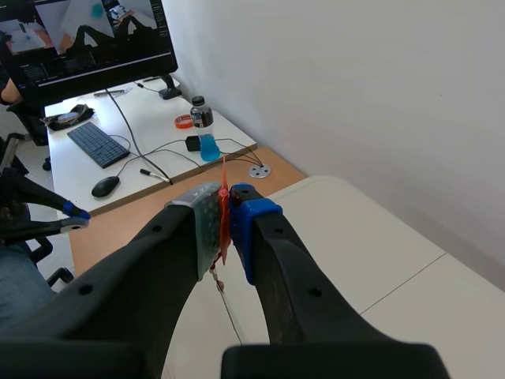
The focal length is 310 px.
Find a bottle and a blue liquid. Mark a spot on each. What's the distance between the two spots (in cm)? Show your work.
Bottle: at (202, 118), depth ~ 98.5 cm
Blue liquid: at (209, 150), depth ~ 108.2 cm
Difference across the image ~ 9.2 cm
Depth difference = 108.2 - 98.5 = 9.7 cm
Distance = sqrt(difference across the image**2 + depth difference**2) = sqrt(9.2**2 + 9.7**2) = 13.4 cm
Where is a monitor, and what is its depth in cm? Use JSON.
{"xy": [65, 49], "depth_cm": 113.6}
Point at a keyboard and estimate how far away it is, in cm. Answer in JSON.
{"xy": [99, 145], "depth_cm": 122.5}
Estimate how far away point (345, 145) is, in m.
0.770
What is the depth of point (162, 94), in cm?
156.5
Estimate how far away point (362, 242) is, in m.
0.490
